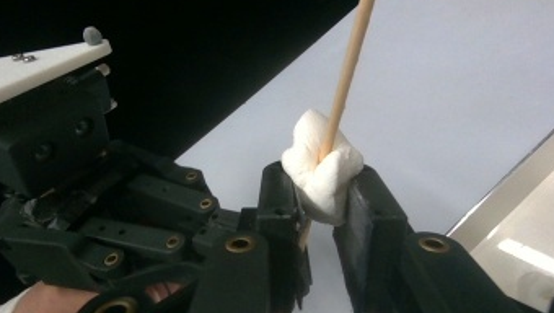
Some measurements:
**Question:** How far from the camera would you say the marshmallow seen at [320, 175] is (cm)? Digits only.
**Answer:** 9.2

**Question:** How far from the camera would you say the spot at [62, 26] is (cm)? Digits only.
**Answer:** 81.2

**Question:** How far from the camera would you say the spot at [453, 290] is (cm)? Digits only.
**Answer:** 5.7

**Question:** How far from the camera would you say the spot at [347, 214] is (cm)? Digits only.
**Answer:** 9.1

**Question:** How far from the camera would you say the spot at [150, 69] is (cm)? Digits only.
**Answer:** 89.0

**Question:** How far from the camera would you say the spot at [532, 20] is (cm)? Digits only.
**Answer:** 29.2

